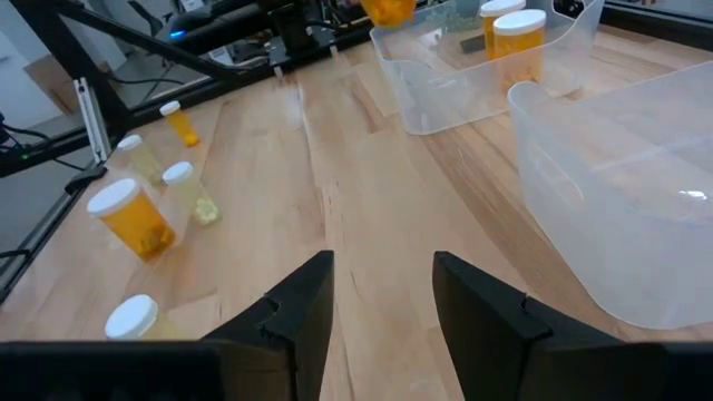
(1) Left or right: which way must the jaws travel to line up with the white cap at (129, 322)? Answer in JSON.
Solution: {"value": "left"}
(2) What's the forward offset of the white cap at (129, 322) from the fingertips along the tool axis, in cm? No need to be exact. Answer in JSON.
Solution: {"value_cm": 6}
